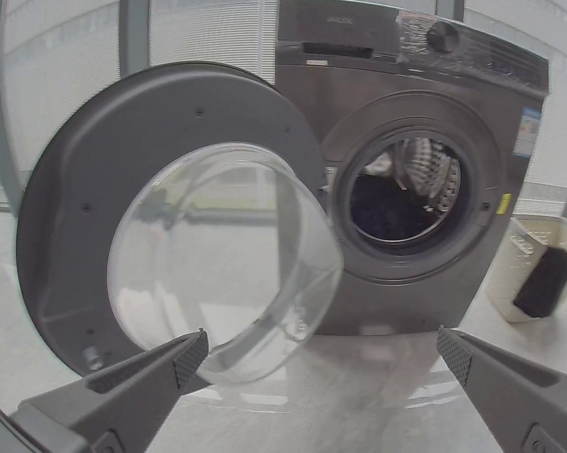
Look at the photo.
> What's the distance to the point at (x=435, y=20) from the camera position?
The camera is 28.3 centimeters from the point at (x=435, y=20).
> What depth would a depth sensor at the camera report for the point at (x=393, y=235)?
It's roughly 63.5 centimeters from the lens.
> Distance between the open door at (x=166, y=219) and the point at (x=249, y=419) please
Best guess: 56.1 centimeters.
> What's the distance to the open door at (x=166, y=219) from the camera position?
22.3 centimeters.
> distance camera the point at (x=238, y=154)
Roughly 26.4 centimeters from the viewpoint.
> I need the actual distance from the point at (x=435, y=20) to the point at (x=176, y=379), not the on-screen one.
Approximately 54.6 centimeters.
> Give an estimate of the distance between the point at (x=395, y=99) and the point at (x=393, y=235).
The distance is about 38.1 centimeters.
